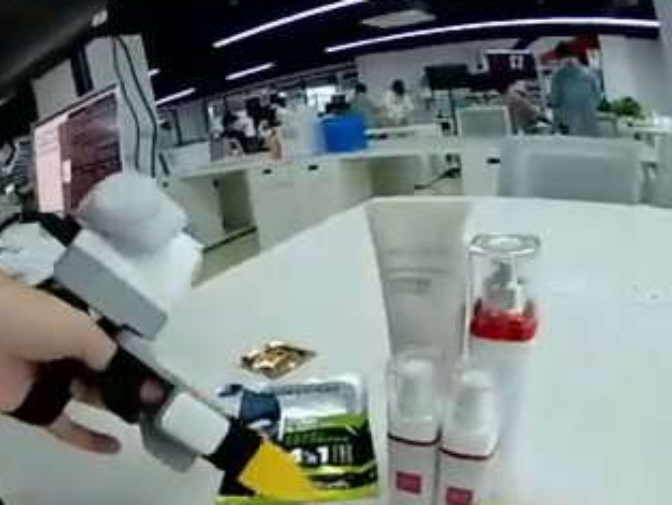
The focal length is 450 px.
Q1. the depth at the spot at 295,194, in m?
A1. 2.87 m

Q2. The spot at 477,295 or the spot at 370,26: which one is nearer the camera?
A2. the spot at 477,295

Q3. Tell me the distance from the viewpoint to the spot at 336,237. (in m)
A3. 0.94 m

